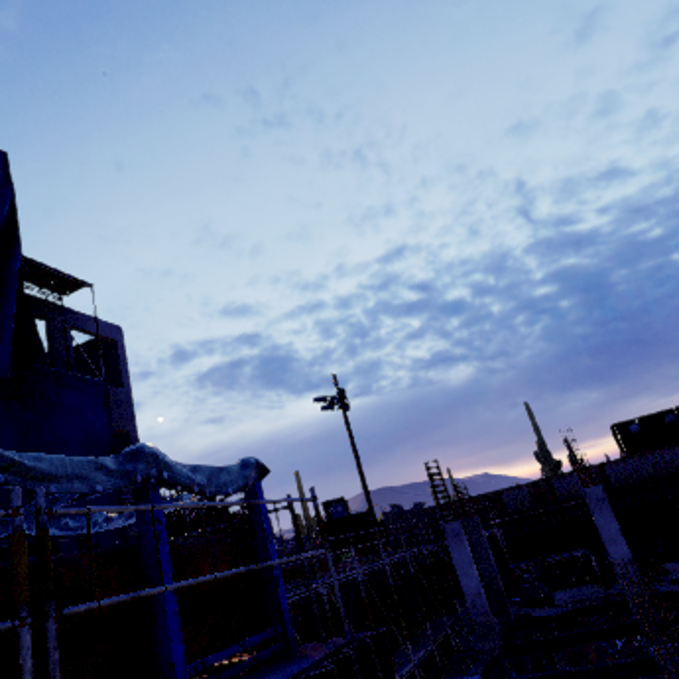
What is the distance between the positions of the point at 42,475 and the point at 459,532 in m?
22.2

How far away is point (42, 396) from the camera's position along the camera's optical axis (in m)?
18.5

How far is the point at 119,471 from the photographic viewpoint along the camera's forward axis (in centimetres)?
444

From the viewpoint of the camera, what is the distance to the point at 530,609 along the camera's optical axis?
1164 inches

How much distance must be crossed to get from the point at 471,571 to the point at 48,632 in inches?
889

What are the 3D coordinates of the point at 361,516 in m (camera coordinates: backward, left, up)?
(-44.11, -1.12, -11.76)

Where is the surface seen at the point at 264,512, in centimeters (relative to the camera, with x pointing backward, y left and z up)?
(-641, 79, -171)

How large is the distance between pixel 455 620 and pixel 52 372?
2650cm

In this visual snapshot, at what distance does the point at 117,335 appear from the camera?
26493 mm

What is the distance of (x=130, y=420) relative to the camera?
25509 mm

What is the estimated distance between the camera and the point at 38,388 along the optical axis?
60.6 ft

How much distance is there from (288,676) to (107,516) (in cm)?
298

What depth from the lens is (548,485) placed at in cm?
5381

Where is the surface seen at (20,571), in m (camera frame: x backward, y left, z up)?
(-2.98, 1.56, -1.12)

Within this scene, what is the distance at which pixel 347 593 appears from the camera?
27955 mm

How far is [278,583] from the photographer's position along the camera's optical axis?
20.3 ft
